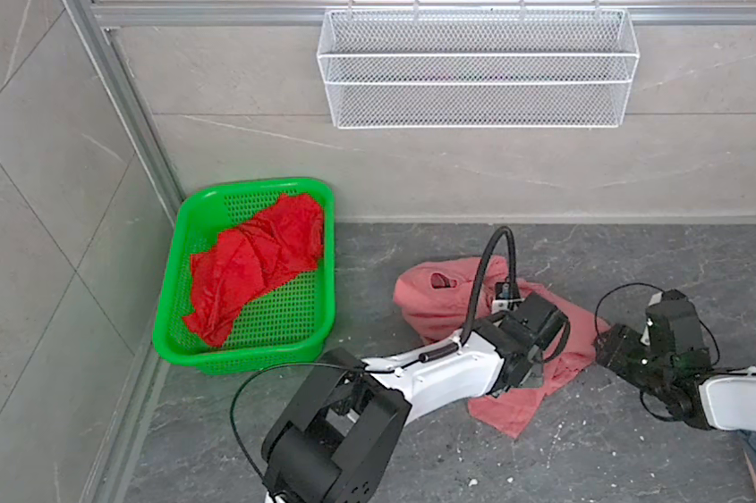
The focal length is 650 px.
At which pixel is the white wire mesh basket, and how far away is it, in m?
(399, 75), 0.898 m
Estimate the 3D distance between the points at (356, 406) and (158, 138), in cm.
76.5
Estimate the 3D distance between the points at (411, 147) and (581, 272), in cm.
37.2
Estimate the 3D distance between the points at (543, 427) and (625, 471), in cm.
13.1
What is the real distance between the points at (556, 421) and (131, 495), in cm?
60.9
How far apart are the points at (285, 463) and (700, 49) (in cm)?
84.6
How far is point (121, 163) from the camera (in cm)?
106.0
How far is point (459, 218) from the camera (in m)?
1.249
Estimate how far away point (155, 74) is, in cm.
102.2
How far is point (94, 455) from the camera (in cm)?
99.2
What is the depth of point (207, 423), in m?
0.968
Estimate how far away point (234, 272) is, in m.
1.065
